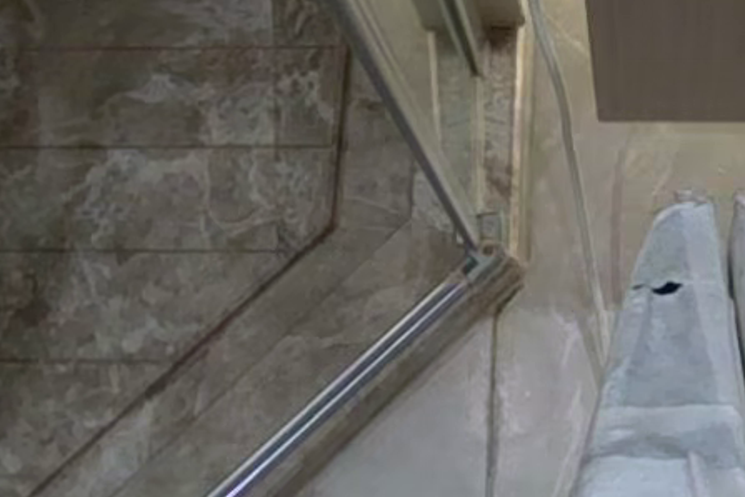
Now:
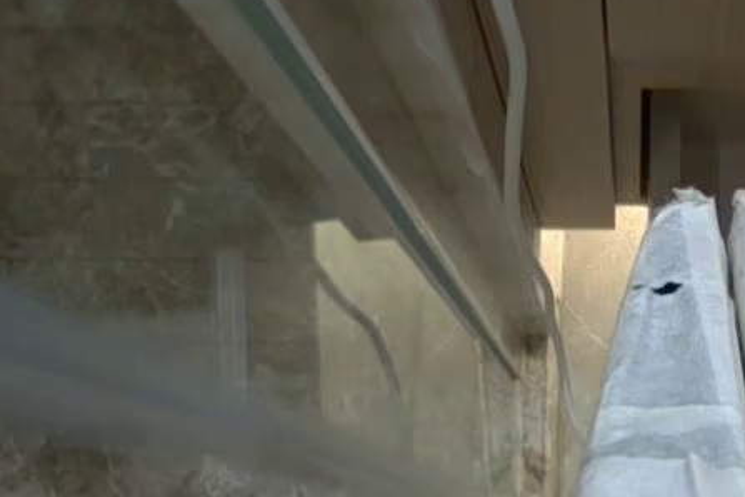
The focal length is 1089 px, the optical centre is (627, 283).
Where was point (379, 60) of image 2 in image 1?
out of view
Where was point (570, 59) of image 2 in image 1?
out of view
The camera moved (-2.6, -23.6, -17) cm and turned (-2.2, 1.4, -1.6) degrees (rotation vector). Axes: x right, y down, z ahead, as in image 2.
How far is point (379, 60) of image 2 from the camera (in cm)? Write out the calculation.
Match in image 1: out of view, so can't triangulate
Depth by eye: about 38.4 cm
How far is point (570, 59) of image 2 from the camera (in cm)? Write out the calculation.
Match in image 1: out of view, so can't triangulate
Depth by eye: about 49.4 cm
